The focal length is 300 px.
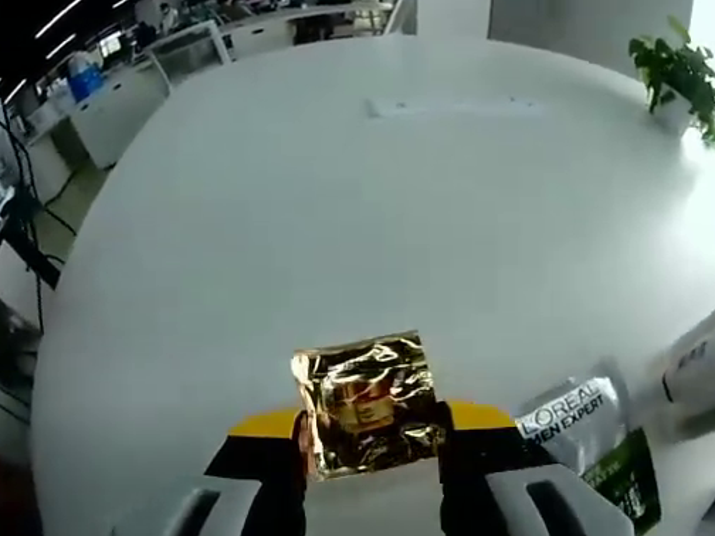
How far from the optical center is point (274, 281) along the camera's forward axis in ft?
0.710

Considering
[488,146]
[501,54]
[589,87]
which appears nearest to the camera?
[488,146]

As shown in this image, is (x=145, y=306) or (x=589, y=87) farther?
(x=589, y=87)

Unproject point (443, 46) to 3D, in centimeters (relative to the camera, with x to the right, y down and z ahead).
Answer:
(22.6, -60.1, 62.5)

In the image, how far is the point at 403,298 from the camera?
20.0 cm

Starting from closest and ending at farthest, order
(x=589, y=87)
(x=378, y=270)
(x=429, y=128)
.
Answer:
(x=378, y=270) < (x=429, y=128) < (x=589, y=87)

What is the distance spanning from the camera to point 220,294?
0.214m

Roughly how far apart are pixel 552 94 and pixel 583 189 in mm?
343

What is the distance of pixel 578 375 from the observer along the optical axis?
150 mm

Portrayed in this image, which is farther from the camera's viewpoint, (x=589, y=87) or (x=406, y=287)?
(x=589, y=87)

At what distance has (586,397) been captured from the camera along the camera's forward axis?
0.454 feet

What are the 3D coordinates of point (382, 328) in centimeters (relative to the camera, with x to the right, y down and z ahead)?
(1.6, 3.8, 18.9)

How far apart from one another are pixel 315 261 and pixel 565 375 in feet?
0.644

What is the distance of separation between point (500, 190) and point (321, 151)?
0.636 ft

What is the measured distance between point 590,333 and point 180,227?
372mm

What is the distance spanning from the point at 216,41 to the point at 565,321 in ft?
5.879

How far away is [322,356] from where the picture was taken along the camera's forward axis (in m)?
0.133

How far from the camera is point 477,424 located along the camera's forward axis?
78 mm

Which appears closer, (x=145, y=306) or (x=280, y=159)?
(x=145, y=306)

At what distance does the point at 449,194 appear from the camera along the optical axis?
0.257 metres

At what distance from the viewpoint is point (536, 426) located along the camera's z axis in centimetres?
13.6

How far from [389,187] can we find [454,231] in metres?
0.075

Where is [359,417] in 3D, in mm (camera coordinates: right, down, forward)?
(0, 62, 113)
